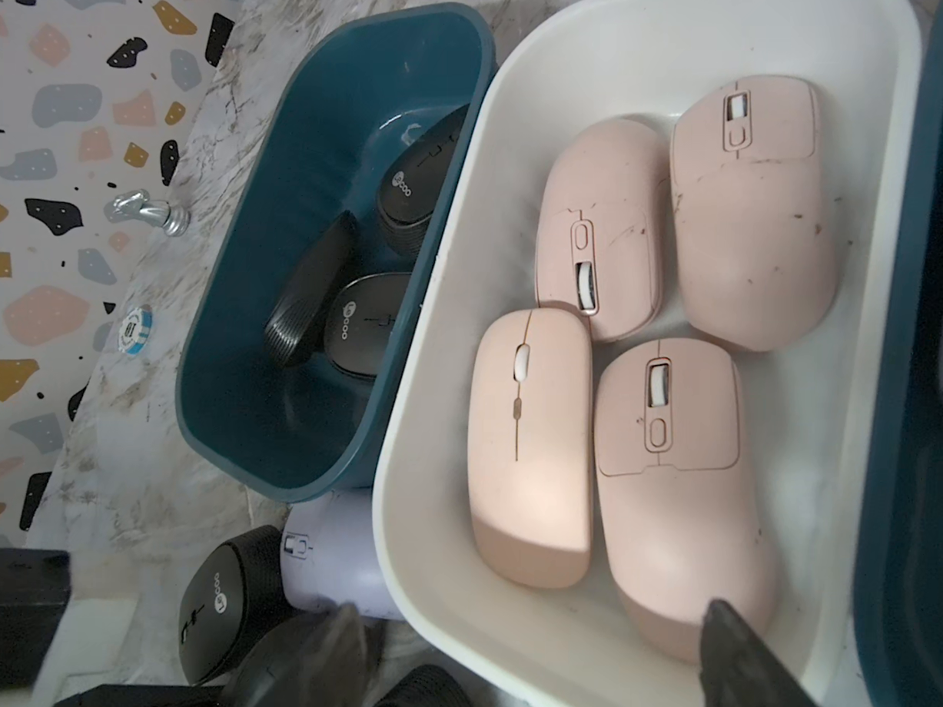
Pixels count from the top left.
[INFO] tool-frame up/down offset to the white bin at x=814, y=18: up 101mm
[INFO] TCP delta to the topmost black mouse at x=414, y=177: left 69mm, up 33mm, forward 236mm
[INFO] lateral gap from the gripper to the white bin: right 100mm
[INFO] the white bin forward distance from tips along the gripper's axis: 154mm
